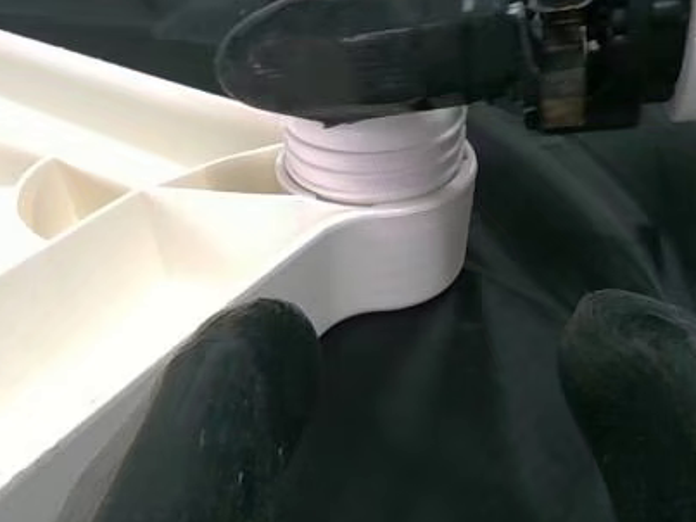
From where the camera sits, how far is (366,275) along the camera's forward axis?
7.13 inches

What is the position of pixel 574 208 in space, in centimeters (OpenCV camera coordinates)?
(7.1, -1.7, 21.8)

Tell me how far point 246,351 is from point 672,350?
4.7cm

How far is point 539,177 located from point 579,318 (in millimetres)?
139

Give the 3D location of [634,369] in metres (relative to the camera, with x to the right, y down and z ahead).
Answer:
(0.032, 0.012, 0.077)

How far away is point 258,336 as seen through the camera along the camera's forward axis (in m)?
0.085

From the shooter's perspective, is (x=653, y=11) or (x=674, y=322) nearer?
(x=674, y=322)

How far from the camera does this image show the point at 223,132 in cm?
20.5

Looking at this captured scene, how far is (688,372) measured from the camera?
6.9 centimetres

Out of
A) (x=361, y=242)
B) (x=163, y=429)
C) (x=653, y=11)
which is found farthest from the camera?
(x=361, y=242)

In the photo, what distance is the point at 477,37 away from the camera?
134 mm

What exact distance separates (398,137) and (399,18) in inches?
1.34

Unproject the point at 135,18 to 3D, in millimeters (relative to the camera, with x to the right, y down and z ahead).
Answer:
(-108, -125, 369)

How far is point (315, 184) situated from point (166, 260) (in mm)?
42

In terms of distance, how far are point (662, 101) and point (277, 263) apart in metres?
0.089

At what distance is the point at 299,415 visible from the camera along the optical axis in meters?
0.090

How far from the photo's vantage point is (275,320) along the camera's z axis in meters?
0.092

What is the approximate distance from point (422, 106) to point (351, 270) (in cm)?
5.0

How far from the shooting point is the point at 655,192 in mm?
230

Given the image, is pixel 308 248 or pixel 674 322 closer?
pixel 674 322

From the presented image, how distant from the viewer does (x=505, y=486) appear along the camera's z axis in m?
0.144

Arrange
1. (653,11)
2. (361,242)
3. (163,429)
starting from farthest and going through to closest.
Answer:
(361,242), (653,11), (163,429)

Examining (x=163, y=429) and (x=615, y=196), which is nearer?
(x=163, y=429)
